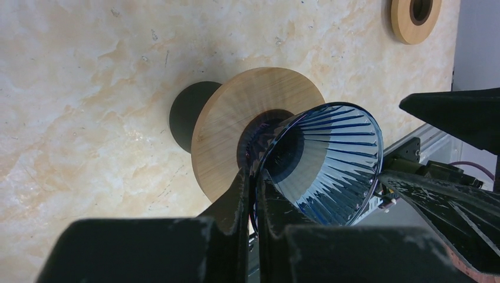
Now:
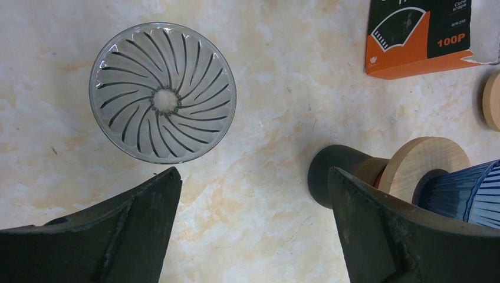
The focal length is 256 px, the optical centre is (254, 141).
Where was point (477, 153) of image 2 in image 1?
[385, 70]
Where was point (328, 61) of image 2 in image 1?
out of view
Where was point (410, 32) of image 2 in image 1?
out of view
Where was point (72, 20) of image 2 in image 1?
out of view
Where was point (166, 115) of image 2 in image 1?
out of view
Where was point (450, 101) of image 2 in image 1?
[354, 11]
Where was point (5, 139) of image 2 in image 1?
out of view
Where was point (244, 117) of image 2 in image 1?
[51, 59]
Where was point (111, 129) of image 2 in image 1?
out of view
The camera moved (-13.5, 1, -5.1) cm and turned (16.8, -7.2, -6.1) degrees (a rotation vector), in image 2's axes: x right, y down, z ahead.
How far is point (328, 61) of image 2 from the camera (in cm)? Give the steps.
Same point in image 1: out of view, so can't triangulate
Depth: about 35.1 cm
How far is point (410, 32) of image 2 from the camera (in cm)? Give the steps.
Same point in image 1: out of view, so can't triangulate
Depth: about 31.0 cm
